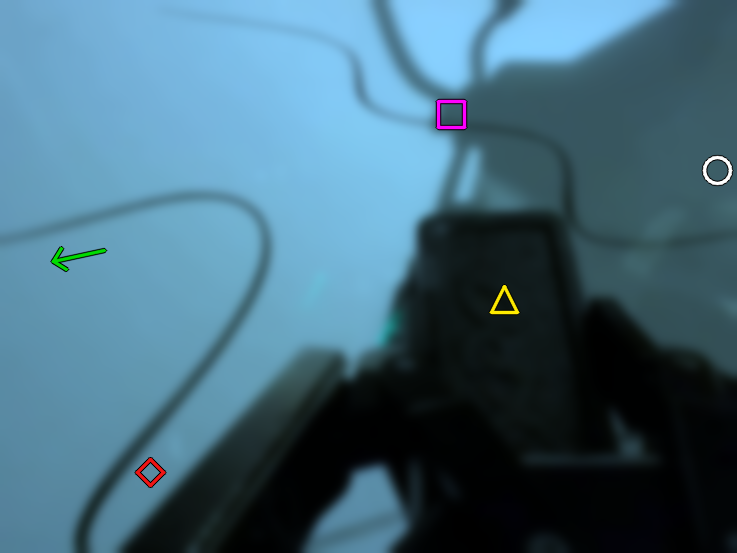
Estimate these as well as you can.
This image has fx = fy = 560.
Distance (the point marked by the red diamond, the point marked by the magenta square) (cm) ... 19
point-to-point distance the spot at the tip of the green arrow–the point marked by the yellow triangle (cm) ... 16
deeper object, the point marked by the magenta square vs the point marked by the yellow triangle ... point marked by the magenta square
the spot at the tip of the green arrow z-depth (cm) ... 21
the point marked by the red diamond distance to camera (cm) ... 17
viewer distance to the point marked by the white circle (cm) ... 25
